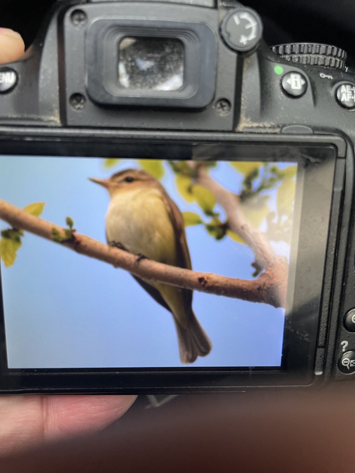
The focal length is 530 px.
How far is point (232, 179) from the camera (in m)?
0.125
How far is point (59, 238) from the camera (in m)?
0.128
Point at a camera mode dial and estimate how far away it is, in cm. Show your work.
Location: (312, 54)
Opposite edges: (271, 48), (345, 58)
Apparent size = sqrt((345 - 271)^2 + (58 - 48)^2) = 75 px
Physical size: about 1.8 cm
Distance from the camera = focal length * physical size / apparent size = 530 * 1.8 / 75 = 12.7 cm
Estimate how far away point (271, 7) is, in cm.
14.3
